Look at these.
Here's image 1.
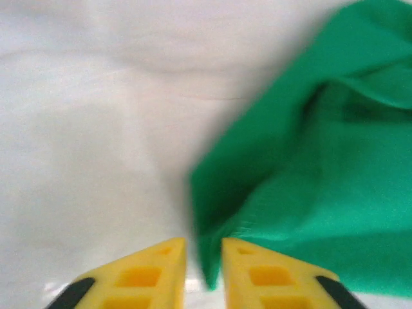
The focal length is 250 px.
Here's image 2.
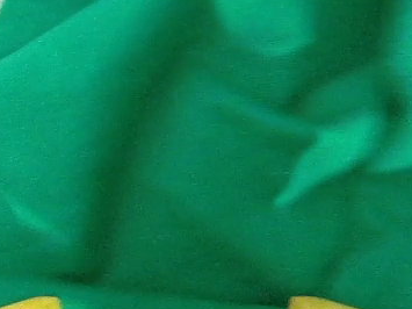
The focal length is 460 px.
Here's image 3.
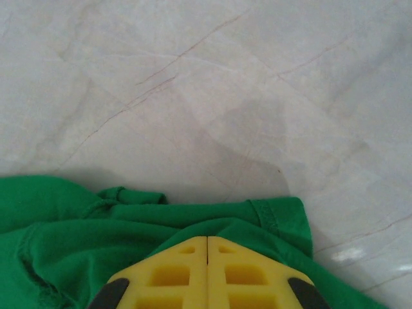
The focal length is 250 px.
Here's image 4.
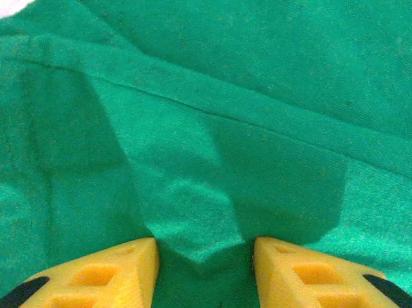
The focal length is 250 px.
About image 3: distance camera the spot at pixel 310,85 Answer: approximately 0.114 m
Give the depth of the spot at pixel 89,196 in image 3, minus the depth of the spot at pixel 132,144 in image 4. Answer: 0.045 m
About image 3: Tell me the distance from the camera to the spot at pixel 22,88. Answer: approximately 0.142 m
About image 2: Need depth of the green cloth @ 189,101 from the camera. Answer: approximately 0.094 m
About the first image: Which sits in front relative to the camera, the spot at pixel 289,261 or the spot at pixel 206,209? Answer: the spot at pixel 289,261
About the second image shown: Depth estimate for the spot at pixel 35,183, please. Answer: approximately 0.092 m
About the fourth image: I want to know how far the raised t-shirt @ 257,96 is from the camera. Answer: approximately 0.086 m
